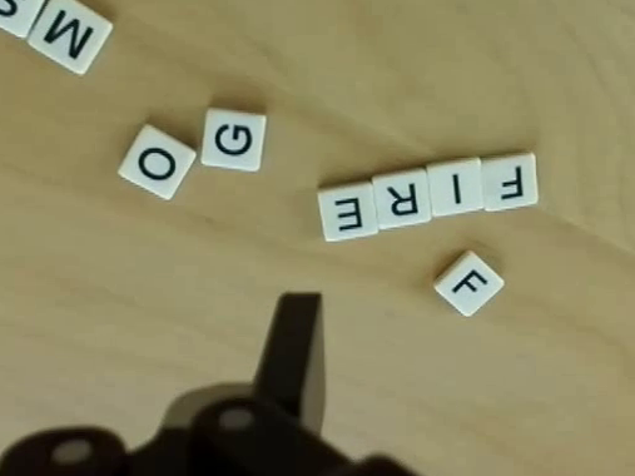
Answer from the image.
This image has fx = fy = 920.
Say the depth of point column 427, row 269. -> 0.325 metres.
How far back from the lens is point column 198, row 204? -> 0.311 metres.
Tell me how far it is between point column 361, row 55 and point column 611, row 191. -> 0.102 metres.
